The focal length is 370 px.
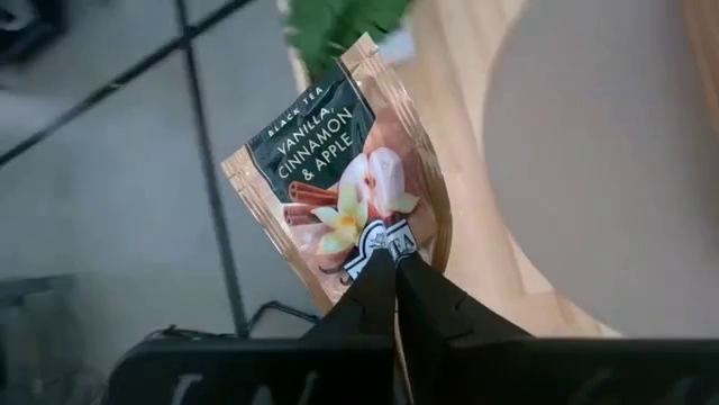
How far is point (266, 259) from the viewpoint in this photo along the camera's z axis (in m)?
1.500

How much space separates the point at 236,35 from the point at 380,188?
1.783m

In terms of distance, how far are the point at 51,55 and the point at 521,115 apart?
2995 mm

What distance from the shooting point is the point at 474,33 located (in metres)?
0.344

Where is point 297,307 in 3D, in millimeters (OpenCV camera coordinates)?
(-257, 400, 1429)

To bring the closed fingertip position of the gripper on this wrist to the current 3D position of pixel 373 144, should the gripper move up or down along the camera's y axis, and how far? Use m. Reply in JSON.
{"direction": "up", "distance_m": 0.038}

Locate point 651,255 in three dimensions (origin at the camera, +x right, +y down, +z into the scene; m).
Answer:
(0.226, 0.039, 0.282)

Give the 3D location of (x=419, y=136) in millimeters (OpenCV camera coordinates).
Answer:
(17, -21, 110)

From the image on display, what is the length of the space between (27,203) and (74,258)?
633 millimetres

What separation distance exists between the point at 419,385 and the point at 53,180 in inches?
112.84

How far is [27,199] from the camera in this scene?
7.608 ft

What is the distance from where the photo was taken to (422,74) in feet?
1.197

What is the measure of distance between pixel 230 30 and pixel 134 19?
73.1cm

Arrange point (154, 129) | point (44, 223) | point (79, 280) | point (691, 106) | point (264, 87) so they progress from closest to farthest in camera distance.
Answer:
point (691, 106), point (264, 87), point (154, 129), point (79, 280), point (44, 223)

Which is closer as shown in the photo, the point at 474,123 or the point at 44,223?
the point at 474,123

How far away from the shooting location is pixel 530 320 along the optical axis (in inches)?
12.49

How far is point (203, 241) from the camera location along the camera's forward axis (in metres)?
1.653

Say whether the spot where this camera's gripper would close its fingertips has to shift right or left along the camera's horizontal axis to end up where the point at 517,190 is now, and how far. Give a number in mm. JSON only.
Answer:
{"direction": "right", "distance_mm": 128}

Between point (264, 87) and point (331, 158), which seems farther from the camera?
point (264, 87)

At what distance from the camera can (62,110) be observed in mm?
2197

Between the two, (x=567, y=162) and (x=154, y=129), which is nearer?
(x=567, y=162)

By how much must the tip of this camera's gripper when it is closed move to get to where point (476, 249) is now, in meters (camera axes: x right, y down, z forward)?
(0.096, 0.021, 0.228)

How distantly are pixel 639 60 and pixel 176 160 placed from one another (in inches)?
72.58

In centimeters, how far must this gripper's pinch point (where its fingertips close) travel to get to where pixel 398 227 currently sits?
1.2

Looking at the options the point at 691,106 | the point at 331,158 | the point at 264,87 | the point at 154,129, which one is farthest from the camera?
the point at 154,129

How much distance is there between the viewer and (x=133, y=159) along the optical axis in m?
1.896

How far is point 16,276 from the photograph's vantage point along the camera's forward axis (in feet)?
7.648
